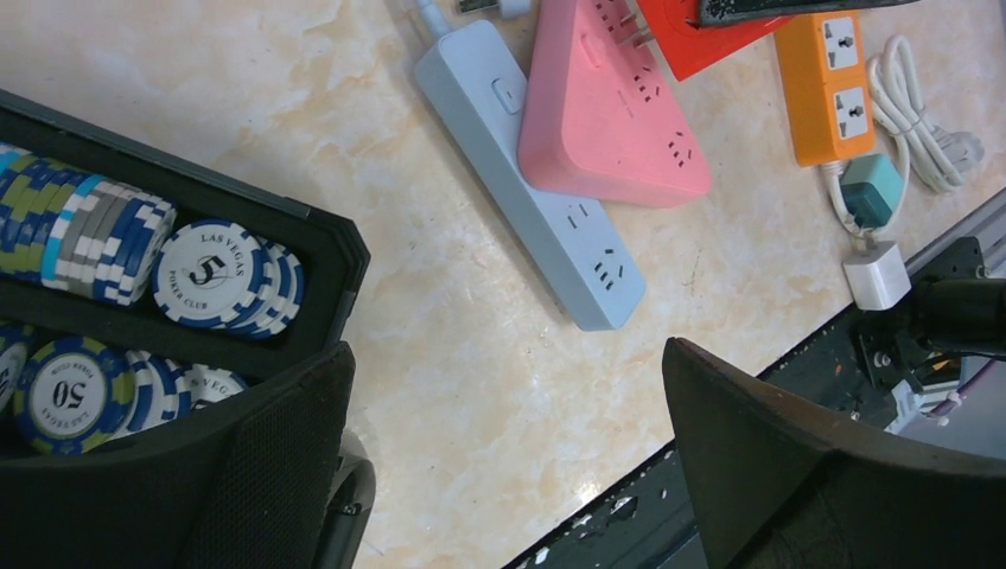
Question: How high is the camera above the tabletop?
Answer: Approximately 266 mm.

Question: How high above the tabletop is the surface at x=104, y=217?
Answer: Approximately 70 mm.

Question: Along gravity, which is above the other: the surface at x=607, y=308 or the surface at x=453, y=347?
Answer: The surface at x=607, y=308.

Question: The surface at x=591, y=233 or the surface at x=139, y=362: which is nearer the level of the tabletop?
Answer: The surface at x=591, y=233.

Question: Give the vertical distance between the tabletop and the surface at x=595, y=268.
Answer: Approximately 32 mm.

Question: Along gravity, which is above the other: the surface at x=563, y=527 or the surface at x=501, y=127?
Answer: The surface at x=501, y=127.

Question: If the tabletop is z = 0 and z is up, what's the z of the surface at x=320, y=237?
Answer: Approximately 54 mm.

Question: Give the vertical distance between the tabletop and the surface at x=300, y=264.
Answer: Approximately 49 mm.

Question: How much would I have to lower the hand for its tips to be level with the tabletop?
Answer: Approximately 132 mm.

